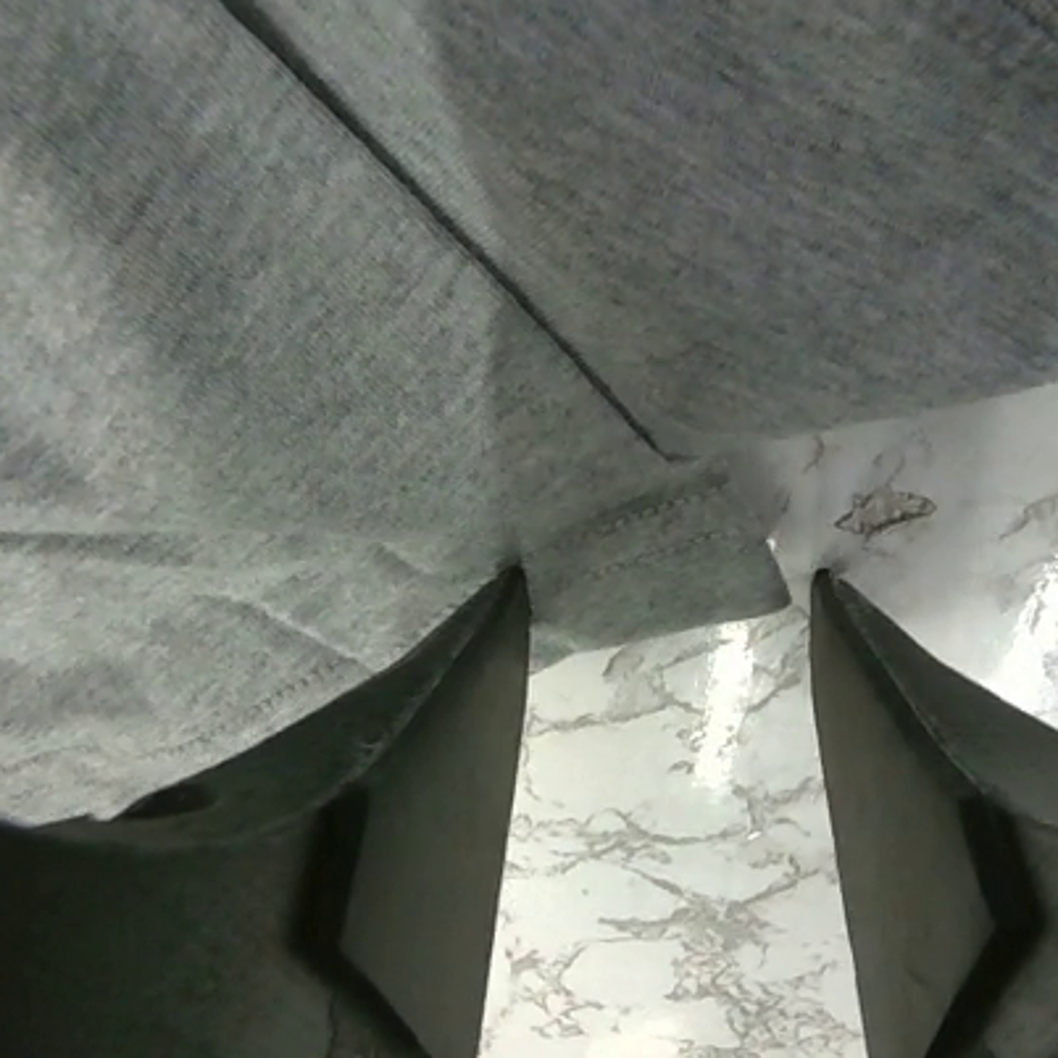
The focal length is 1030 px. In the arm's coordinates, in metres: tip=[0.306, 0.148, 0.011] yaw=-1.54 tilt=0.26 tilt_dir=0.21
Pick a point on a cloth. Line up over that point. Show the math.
Cloth: pixel (364, 209)
Going straight down, the gripper lands at: (667, 604)
Offset right in the picture: about -0.029 m
Offset up in the picture: about 0.065 m
Picture right, in the arm's axes = (cos(yaw), sin(yaw)) = (cos(-1.54), sin(-1.54)) = (0.031, -1.000)
Picture up, in the arm's axes = (-sin(yaw), cos(yaw)) = (1.000, 0.031)
Move = offset right * picture right + offset up * picture up = -0.029 * (0.031, -1.000) + 0.065 * (1.000, 0.031) = (0.064, 0.031) m
New position = tip + move = (0.306, 0.148) + (0.064, 0.031) = (0.370, 0.179) m
Distance to move = sqrt(0.064^2 + 0.031^2) = 0.071 m
Lined up before the move (within 0.02 m)? 0.071 >= 0.02, so no
